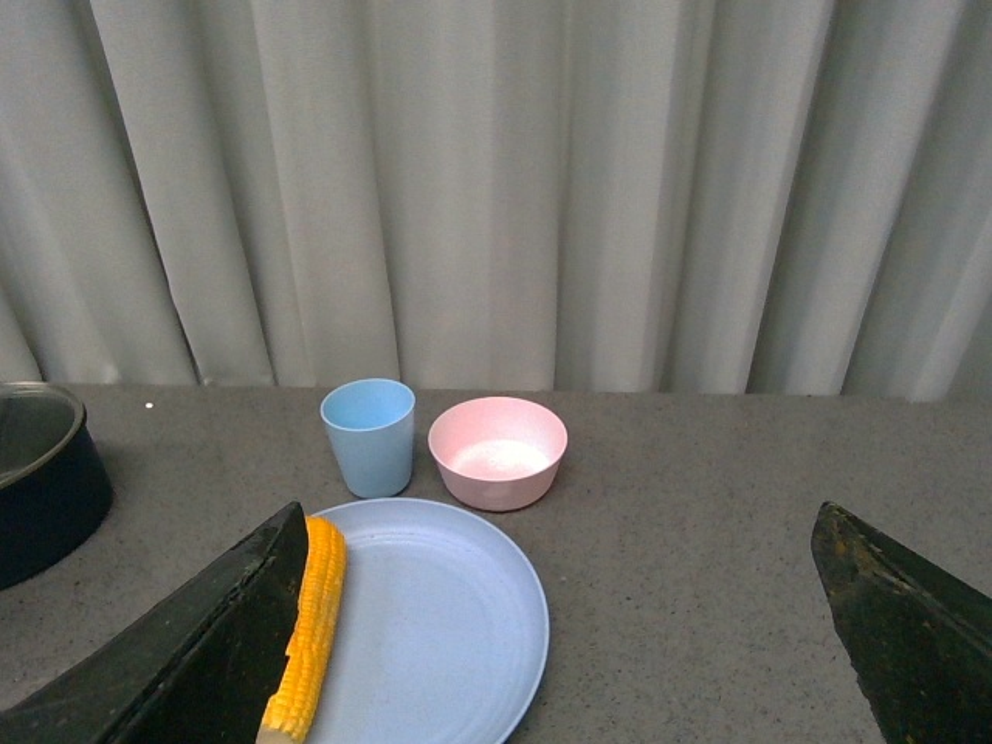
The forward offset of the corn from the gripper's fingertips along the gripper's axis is 12.2cm.
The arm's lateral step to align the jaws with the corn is 12.0cm to the left.
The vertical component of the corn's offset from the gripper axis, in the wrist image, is 25.2cm down.
